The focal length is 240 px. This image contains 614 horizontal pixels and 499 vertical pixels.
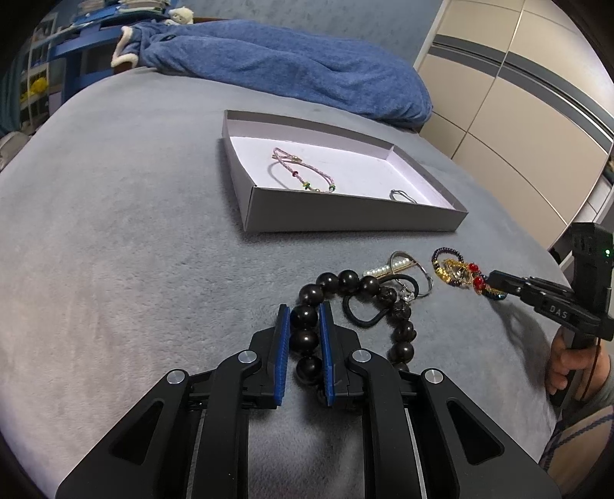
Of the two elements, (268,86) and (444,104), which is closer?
(268,86)

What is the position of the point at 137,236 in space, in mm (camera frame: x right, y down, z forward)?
(-112, -11, 126)

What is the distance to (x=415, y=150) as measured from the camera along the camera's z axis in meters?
0.638

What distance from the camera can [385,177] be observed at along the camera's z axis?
1.066 ft

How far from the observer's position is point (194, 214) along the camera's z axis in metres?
0.157

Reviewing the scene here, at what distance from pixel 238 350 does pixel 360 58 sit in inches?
47.05

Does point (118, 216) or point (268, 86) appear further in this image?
point (268, 86)

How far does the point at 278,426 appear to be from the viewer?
0.272 feet

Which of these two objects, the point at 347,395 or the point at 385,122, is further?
the point at 385,122

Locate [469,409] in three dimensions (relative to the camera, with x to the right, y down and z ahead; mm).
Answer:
(48, 46, 46)

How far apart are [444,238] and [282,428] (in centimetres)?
27.4

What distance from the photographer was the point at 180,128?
0.843 feet

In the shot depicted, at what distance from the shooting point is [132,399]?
67 mm

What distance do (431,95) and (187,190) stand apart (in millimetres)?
2005

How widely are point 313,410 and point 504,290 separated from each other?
0.228 m

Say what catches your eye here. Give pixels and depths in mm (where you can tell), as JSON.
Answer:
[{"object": "black bead bracelet", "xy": [309, 338]}, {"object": "thin silver hoop", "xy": [418, 268]}, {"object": "grey bed", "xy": [114, 250], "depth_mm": 112}, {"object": "black hair tie", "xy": [365, 311]}, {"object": "pearl hair clip", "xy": [383, 270], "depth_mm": 173}]

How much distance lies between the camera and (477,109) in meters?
1.024

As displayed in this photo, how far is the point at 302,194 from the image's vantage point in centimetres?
14.3
